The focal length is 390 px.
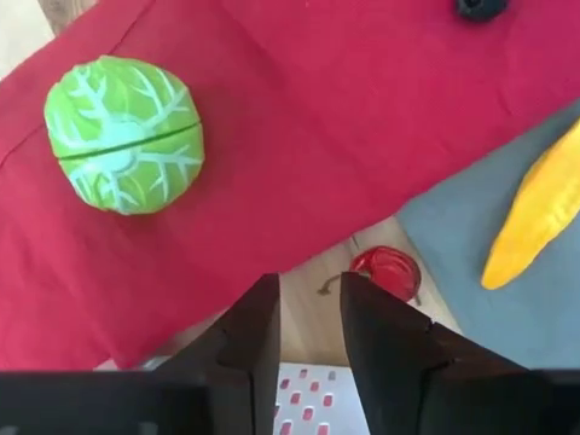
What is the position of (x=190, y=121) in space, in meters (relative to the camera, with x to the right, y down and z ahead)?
(-0.033, -0.031, 0.127)

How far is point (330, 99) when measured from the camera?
0.438 ft

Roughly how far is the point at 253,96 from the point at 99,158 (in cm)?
5.5

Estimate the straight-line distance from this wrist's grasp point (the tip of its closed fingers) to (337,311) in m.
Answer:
0.05

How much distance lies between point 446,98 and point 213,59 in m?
0.08

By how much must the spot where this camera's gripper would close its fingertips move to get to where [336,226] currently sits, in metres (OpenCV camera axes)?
(0.011, -0.016, 0.032)

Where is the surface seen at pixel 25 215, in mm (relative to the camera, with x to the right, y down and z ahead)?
(-116, -1, 167)

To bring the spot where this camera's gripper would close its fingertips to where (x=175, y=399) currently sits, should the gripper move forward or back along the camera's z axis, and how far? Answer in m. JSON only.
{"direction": "back", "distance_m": 0.074}

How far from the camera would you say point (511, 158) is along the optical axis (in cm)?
13.0

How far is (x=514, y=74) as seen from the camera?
12.1 centimetres

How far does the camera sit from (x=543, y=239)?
0.12 m

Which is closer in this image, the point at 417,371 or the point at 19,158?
the point at 417,371

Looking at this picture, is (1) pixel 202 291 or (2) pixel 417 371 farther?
(1) pixel 202 291

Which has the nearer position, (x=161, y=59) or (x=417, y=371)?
(x=417, y=371)

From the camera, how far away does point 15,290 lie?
0.580 feet

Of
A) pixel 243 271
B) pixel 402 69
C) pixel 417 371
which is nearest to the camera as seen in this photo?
pixel 417 371

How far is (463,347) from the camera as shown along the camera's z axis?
6.6cm

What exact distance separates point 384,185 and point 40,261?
15.1 cm

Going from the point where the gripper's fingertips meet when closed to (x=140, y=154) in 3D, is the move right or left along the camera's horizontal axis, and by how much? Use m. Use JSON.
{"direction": "left", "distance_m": 0.052}

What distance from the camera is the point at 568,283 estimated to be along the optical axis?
13.5 centimetres

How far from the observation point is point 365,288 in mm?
95

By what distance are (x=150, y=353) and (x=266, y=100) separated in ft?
0.38

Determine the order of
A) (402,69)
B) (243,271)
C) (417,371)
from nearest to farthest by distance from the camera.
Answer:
(417,371)
(402,69)
(243,271)

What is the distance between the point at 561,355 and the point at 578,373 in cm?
12.8

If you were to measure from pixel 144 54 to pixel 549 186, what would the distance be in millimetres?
141

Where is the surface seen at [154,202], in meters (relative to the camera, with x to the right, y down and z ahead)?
(-0.046, -0.005, 0.130)

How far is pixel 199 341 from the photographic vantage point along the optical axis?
67 mm
